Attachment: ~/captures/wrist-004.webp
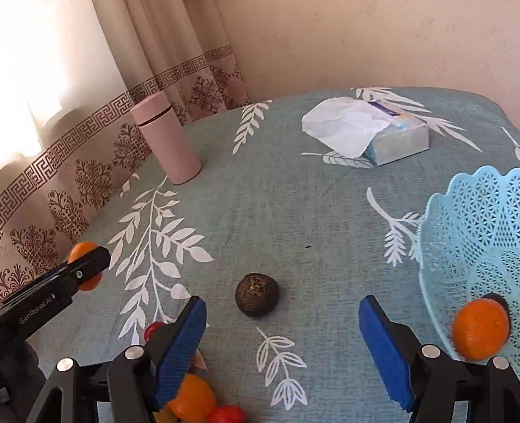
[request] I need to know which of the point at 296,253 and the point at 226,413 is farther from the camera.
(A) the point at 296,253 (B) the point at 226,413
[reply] A
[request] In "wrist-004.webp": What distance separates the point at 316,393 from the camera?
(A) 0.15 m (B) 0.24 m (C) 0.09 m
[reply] A
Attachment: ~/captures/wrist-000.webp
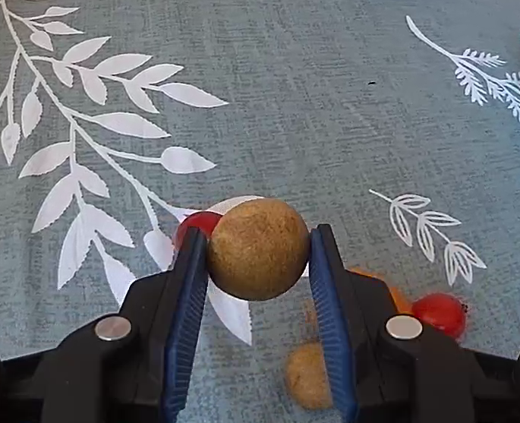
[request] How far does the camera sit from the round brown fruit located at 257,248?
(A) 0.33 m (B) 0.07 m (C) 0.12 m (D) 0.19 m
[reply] C
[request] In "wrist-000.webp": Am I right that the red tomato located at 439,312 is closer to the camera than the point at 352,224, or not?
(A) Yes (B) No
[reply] A
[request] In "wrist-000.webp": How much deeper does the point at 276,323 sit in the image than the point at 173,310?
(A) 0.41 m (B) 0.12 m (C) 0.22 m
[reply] B
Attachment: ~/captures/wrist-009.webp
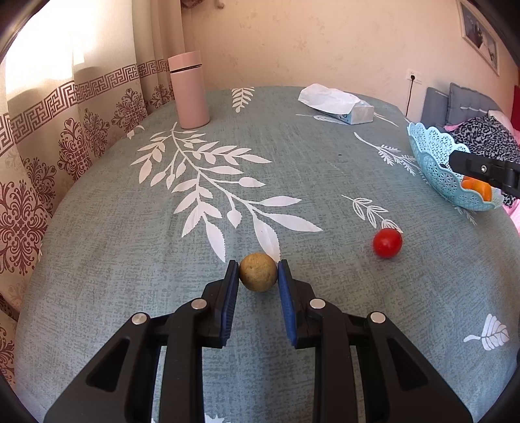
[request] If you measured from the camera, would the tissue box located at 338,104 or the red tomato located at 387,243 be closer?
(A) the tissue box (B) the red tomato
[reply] B
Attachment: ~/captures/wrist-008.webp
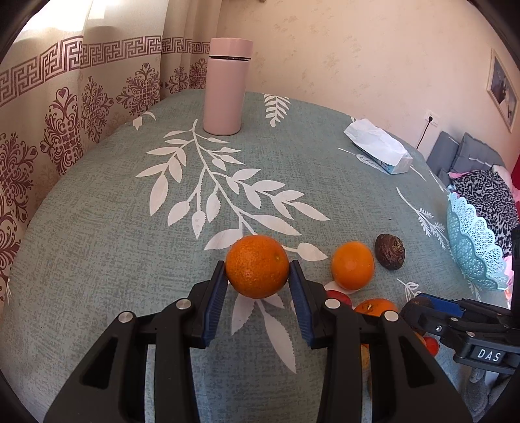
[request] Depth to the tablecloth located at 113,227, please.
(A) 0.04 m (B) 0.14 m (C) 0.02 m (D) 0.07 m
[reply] B
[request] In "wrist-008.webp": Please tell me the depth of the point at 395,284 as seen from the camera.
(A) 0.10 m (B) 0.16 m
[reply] B
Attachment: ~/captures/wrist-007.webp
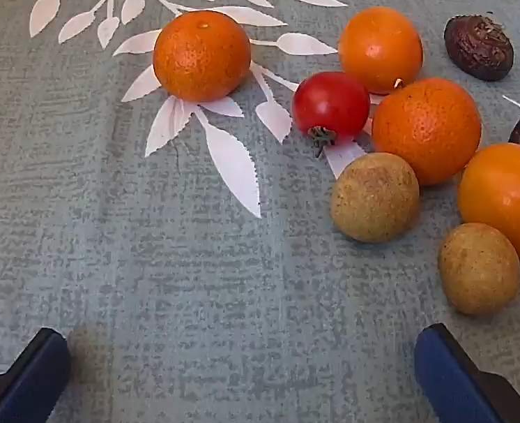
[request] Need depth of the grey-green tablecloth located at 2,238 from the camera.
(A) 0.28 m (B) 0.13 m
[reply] B
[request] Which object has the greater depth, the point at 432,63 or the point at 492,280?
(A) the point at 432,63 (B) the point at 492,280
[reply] A
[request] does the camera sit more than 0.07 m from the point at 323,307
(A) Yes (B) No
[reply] A
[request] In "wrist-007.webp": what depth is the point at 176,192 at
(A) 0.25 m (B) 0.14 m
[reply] B
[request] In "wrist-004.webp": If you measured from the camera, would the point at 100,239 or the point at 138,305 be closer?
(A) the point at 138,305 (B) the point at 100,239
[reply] A
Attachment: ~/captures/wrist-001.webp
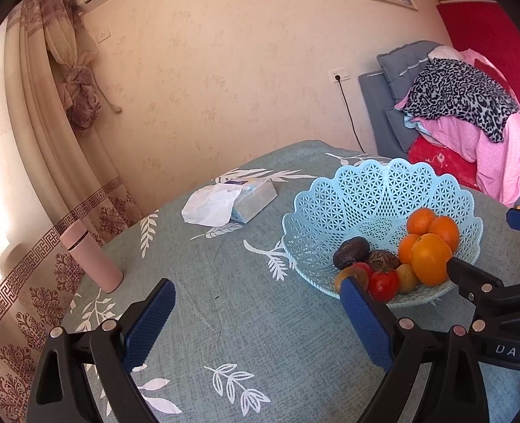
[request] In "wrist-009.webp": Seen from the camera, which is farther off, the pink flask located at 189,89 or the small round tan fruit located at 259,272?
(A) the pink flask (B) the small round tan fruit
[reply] A
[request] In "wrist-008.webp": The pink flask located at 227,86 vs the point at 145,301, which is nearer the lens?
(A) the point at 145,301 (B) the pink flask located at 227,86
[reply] A
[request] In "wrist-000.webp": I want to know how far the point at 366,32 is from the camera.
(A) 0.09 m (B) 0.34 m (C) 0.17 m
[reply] B
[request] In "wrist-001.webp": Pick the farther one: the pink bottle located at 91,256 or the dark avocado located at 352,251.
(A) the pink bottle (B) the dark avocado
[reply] A
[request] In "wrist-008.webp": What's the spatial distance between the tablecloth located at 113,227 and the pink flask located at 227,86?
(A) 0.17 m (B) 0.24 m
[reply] B
